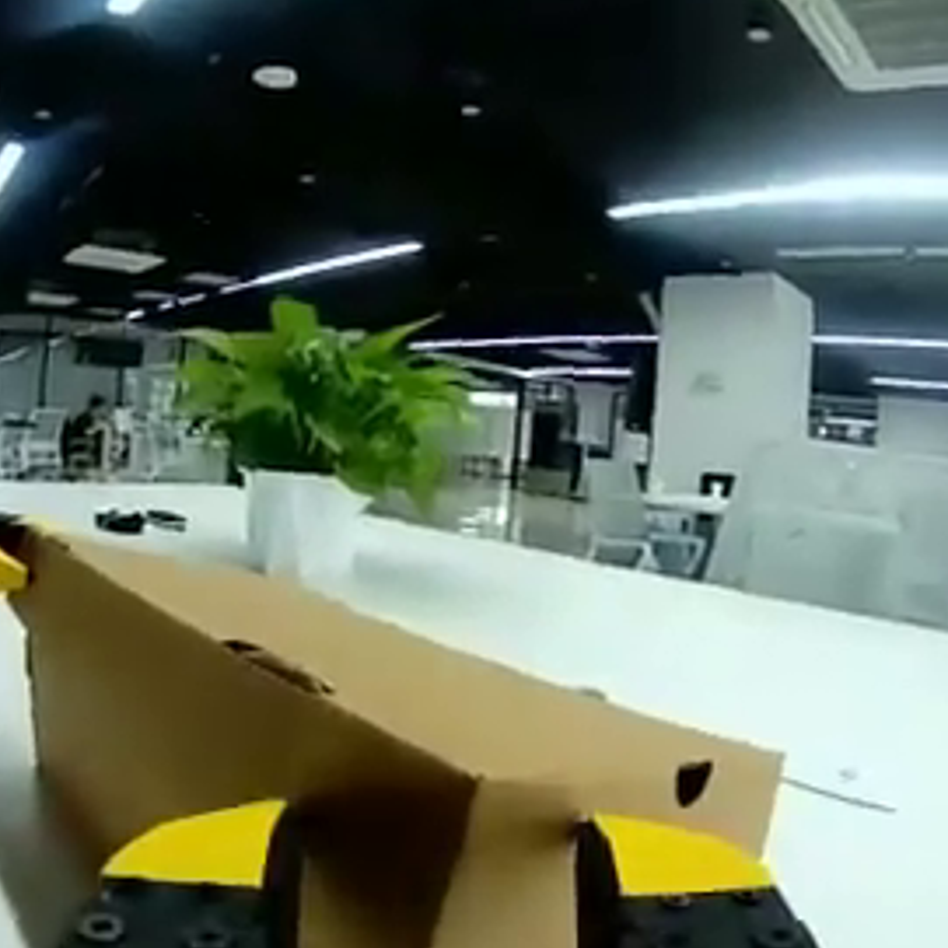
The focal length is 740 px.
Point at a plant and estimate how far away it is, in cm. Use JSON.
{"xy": [306, 400], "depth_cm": 82.7}
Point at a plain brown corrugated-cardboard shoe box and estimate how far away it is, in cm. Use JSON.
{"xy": [190, 683], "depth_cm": 16.9}
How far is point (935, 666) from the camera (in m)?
0.615
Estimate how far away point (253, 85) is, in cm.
321.1
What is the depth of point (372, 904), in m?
0.112
